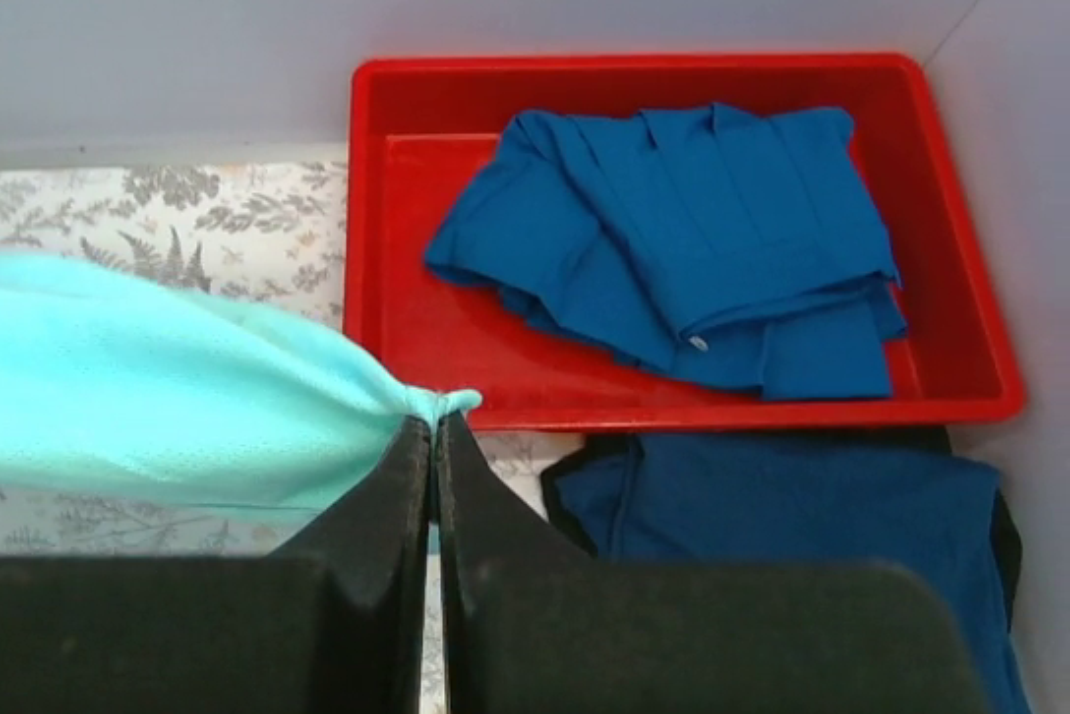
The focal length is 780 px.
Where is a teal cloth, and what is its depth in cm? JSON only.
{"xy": [22, 368], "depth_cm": 15.7}
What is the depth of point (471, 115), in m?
0.629
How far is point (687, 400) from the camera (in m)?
0.567
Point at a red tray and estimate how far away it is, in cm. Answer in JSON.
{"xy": [429, 117], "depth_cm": 63.0}
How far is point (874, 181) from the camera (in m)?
0.609
